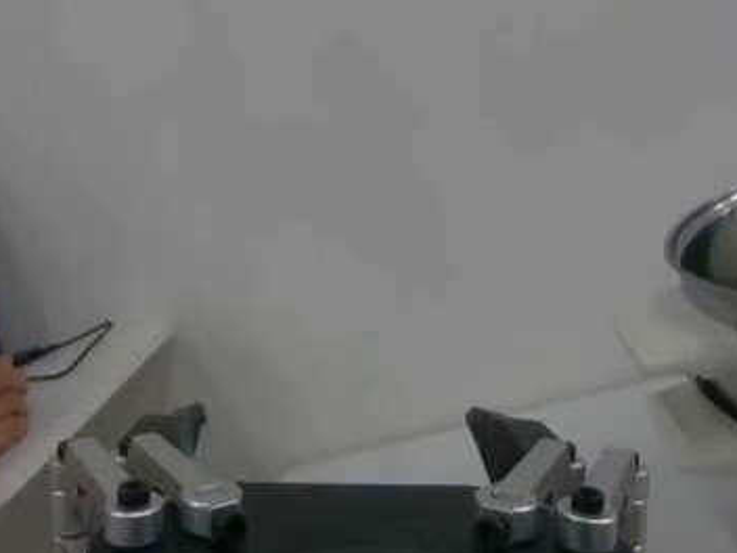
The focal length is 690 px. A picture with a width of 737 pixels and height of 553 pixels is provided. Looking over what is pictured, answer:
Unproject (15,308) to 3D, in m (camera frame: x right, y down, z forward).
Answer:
(-0.415, 0.038, 0.779)

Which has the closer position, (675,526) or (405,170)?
(675,526)

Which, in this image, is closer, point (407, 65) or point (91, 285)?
point (407, 65)

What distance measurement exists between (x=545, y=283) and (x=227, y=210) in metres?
0.336

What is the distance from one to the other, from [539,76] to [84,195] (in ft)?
1.613

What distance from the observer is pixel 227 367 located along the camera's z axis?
76.7 cm

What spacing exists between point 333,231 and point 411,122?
5.35 inches

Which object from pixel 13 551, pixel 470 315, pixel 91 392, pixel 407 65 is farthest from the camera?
pixel 13 551

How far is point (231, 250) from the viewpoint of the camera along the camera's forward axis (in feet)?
2.407

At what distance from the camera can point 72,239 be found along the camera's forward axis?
0.751 meters

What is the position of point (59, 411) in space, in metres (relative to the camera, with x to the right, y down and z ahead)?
(-0.256, 0.112, 0.554)

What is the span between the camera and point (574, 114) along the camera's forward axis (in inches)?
26.07

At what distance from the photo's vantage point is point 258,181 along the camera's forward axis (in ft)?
2.336

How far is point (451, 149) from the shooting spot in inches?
26.89

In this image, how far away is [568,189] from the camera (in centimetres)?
68.1

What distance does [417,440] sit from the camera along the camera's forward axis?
0.747 meters

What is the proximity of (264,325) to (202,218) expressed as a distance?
0.134m

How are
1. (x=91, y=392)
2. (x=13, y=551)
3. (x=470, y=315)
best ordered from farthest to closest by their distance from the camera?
(x=13, y=551) → (x=470, y=315) → (x=91, y=392)

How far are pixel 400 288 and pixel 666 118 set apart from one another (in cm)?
29.9

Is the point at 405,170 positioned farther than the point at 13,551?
No

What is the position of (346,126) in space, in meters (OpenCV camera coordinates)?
(-0.023, -0.151, 0.689)

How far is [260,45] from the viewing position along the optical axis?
0.678 metres

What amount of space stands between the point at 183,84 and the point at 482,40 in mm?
304
